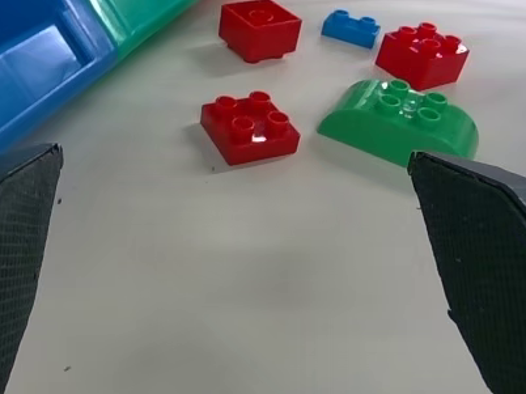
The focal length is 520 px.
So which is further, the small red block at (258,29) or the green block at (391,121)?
It would be the small red block.
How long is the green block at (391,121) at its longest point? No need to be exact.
About 2 in, I think.
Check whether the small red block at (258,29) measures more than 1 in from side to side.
yep
